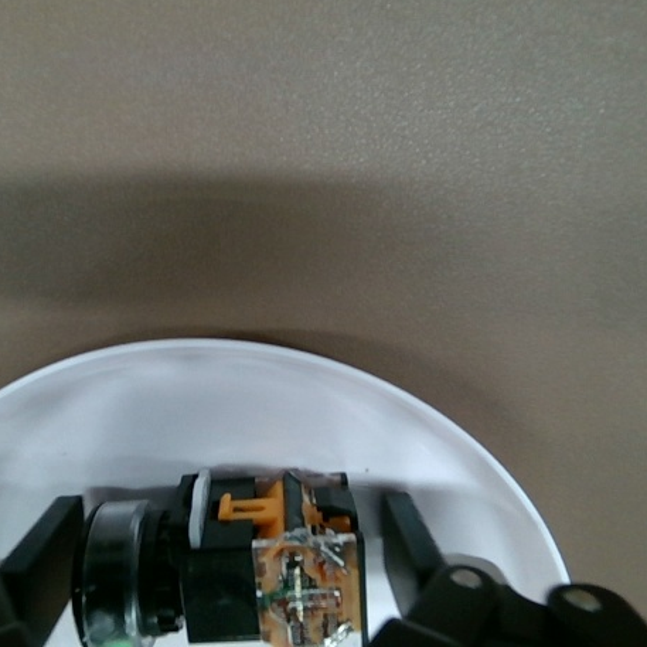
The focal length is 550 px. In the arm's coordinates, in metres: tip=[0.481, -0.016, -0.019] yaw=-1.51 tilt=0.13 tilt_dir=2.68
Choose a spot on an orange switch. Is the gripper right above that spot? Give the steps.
Orange switch: at (254, 564)
Going straight down, the gripper lands at: (233, 508)
Gap right in the picture ≈ 0.010 m
Gap up in the picture ≈ 0.012 m, ignoring height (the point only appears below the landing spot because of the viewpoint)
Picture right, in the arm's axes = (cos(yaw), sin(yaw)) = (cos(-1.51), sin(-1.51)) = (0.061, -0.998)
Picture up, in the arm's axes = (-sin(yaw), cos(yaw)) = (0.998, 0.061)
Move = gap right × picture right + gap up × picture up = 0.010 × (0.061, -0.998) + 0.012 × (0.998, 0.061) = (0.013, -0.009) m
New position = tip + move = (0.481, -0.016) + (0.013, -0.009) = (0.494, -0.025) m
Length of the move = √(0.013² + (-0.009)²) = 0.016 m
Lined up (within 0.02 m)? 0.016 < 0.02, so yes
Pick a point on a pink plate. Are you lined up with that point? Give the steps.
Pink plate: at (239, 394)
Going straight down, the gripper lands at: (233, 508)
Gap right in the picture ≈ 0.006 m
Gap up in the picture ≈ 0.045 m
Picture right, in the arm's axes = (cos(yaw), sin(yaw)) = (cos(-1.51), sin(-1.51)) = (0.061, -0.998)
Picture up, in the arm's axes = (-sin(yaw), cos(yaw)) = (0.998, 0.061)
Move = gap right × picture right + gap up × picture up = 0.006 × (0.061, -0.998) + 0.045 × (0.998, 0.061) = (0.045, -0.003) m
New position = tip + move = (0.481, -0.016) + (0.045, -0.003) = (0.526, -0.019) m
Length of the move = √(0.045² + (-0.003)²) = 0.045 m
Lined up (within 0.02 m)? 0.045 ≥ 0.02, so no
